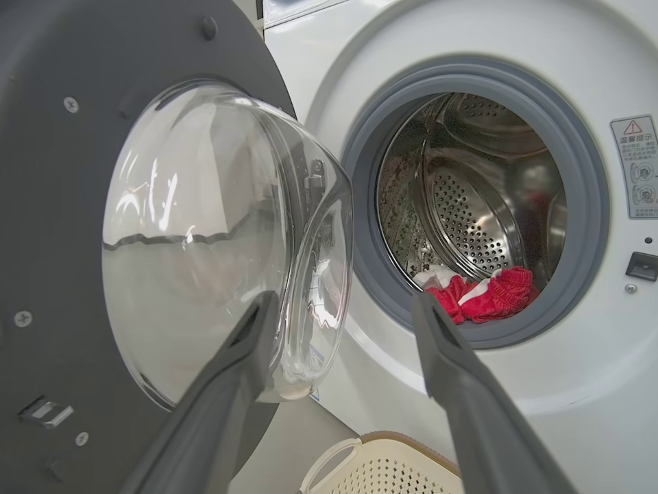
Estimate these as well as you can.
ok so the surface at column 442, row 68 and the surface at column 526, row 237, which one is further away from the camera in this shot
The surface at column 526, row 237
Assess if the surface at column 526, row 366 is at a larger distance from the camera than the surface at column 580, row 250. Return a boolean.
True
The surface at column 83, row 197 and the surface at column 454, row 241: which is further from the camera?
The surface at column 454, row 241
Tell me how far into the scene the surface at column 399, row 321 sits, measured from the camera. (Unit: centimetres)
About 48.5 cm
Please estimate how far the surface at column 526, row 237 lies from the surface at column 83, row 197. (Unit: centimetres)
About 70.7 cm
